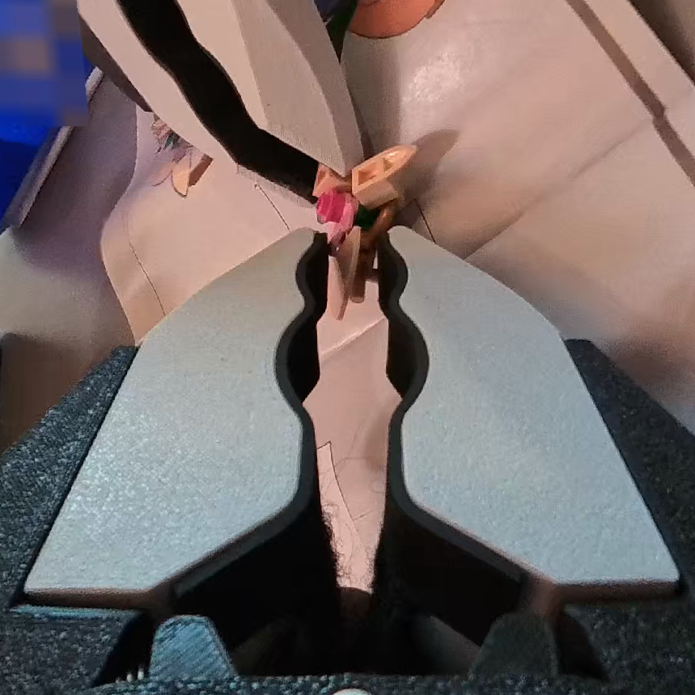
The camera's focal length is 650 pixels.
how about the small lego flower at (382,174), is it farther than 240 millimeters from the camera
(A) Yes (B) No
B

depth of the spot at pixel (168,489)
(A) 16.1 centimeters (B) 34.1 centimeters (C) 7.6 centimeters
C

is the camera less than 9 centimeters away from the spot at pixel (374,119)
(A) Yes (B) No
B

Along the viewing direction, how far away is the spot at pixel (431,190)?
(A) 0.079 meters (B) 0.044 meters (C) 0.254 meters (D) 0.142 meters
D

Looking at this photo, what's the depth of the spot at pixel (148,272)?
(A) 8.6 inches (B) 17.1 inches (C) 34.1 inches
A

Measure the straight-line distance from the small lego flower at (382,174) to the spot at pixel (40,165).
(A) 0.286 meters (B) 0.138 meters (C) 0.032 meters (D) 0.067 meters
A

